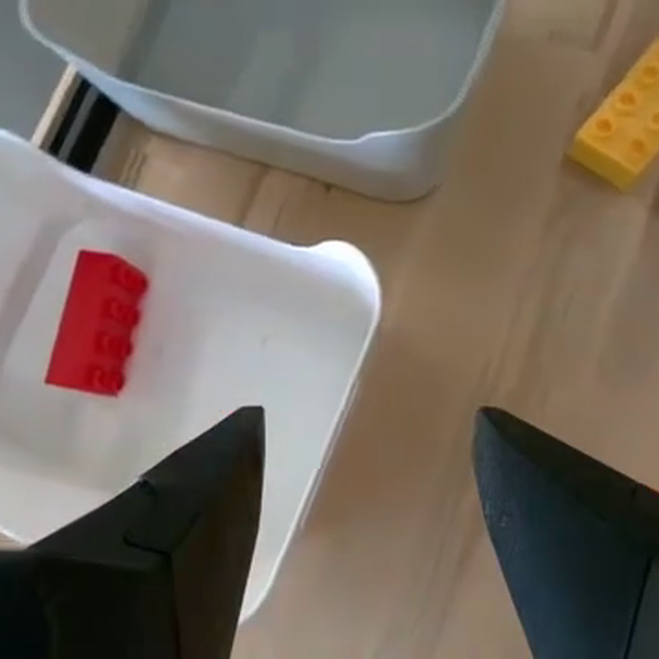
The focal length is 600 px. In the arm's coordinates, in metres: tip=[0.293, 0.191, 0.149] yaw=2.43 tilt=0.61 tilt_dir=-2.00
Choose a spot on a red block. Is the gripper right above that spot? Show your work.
Red block: pixel (107, 290)
Going straight down, the gripper lands at: (420, 459)
Error right in the picture ≈ -0.136 m
Error up in the picture ≈ 0.075 m
Picture right, in the arm's axes = (cos(yaw), sin(yaw)) = (cos(2.43), sin(2.43)) = (-0.757, 0.653)
Picture up, in the arm's axes = (-sin(yaw), cos(yaw)) = (-0.653, -0.757)
Move = error right × picture right + error up × picture up = -0.136 × (-0.757, 0.653) + 0.075 × (-0.653, -0.757) = (0.054, -0.146) m
Target = tip + move = (0.293, 0.191) + (0.054, -0.146) = (0.347, 0.045) m
Length of the move = √(0.054² + (-0.146)²) = 0.156 m
Lined up (within 0.02 m)? 0.156 ≥ 0.02, so no
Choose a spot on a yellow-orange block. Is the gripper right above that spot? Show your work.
Yellow-orange block: pixel (623, 136)
Going straight down, the gripper lands at: (420, 459)
Error right in the picture ≈ 0.094 m
Error up in the picture ≈ 0.135 m
Picture right, in the arm's axes = (cos(yaw), sin(yaw)) = (cos(2.43), sin(2.43)) = (-0.757, 0.653)
Picture up, in the arm's axes = (-sin(yaw), cos(yaw)) = (-0.653, -0.757)
Move = error right × picture right + error up × picture up = 0.094 × (-0.757, 0.653) + 0.135 × (-0.653, -0.757) = (-0.159, -0.041) m
Target = tip + move = (0.293, 0.191) + (-0.159, -0.041) = (0.134, 0.150) m
Length of the move = √((-0.159)² + (-0.041)²) = 0.164 m
Lined up (within 0.02 m)? 0.164 ≥ 0.02, so no
